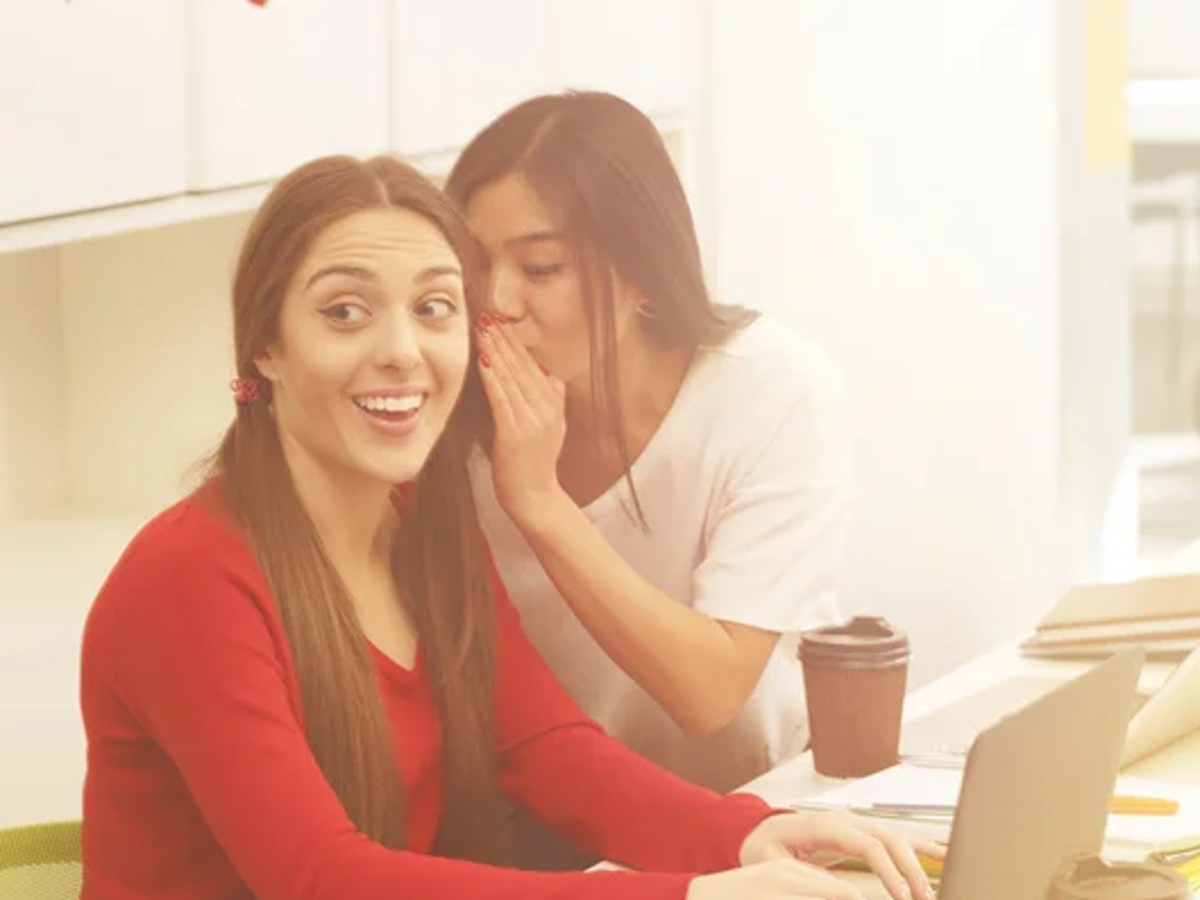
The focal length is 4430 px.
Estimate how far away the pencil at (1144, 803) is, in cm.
294.1
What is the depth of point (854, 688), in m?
3.126
